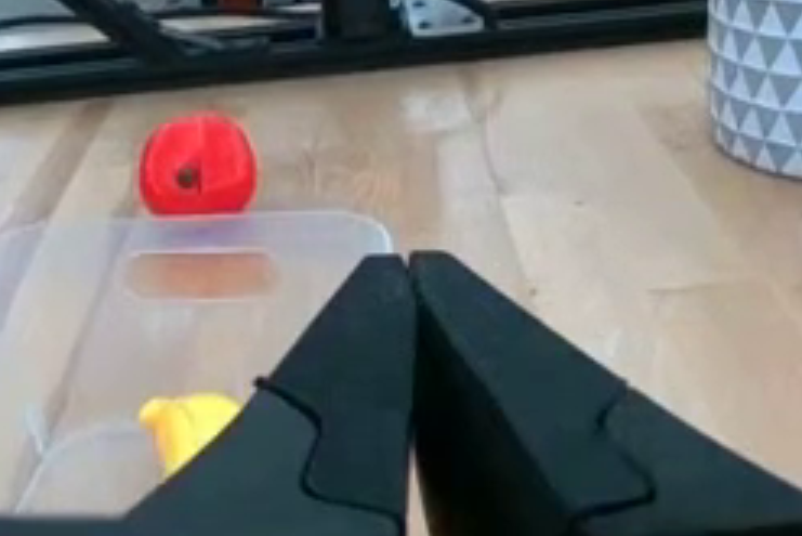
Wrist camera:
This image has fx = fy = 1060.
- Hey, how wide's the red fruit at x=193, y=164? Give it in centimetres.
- 5.6 cm
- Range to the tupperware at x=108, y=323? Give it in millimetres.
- 459 mm
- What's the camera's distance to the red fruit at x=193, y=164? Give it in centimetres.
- 51.3 cm
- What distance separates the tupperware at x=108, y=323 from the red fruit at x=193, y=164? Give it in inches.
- 3.6 in
